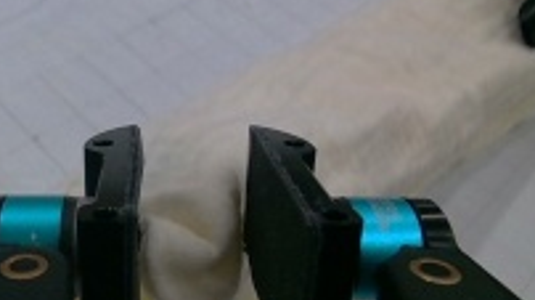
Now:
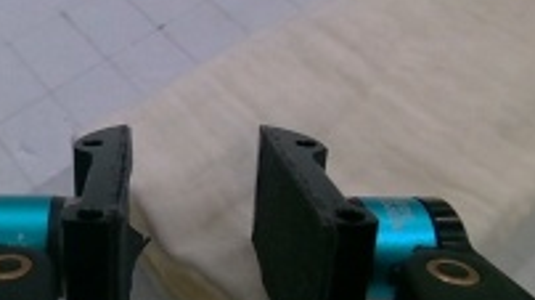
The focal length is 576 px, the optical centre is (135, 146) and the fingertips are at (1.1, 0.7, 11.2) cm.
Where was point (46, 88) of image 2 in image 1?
out of view
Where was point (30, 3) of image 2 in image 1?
out of view
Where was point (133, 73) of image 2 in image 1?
[8, 180]
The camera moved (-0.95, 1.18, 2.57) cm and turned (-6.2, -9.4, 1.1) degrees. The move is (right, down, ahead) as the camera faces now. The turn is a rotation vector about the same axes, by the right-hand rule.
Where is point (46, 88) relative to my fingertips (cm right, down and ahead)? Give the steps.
In image 1: out of view, so can't triangulate
Depth by eye ≈ 15.9 cm
Right of the camera = (x - centre x) * depth / focal length = (46 - 135) * 15.9 / 576 = -2.5 cm
Down from the camera = (y - centre y) * depth / focal length = (88 - 146) * 15.9 / 576 = -1.6 cm
Offset = (right, down, depth) - fingertips = (-2.5, -1.6, 15.9) - (1.1, 0.7, 11.2) = (-3.6, -2.3, 4.7) cm
Is that point where the fingertips would close? no
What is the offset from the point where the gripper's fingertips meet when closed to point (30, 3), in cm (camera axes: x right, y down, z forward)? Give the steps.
In image 1: out of view, so can't triangulate
Depth by eye ≈ 17.8 cm
Right of the camera = (x - centre x) * depth / focal length = (30 - 135) * 17.8 / 576 = -3.2 cm
Down from the camera = (y - centre y) * depth / focal length = (3 - 146) * 17.8 / 576 = -4.4 cm
Offset = (right, down, depth) - fingertips = (-3.2, -4.4, 17.8) - (1.1, 0.7, 11.2) = (-4.3, -5.1, 6.6) cm
Is that point where the fingertips would close? no
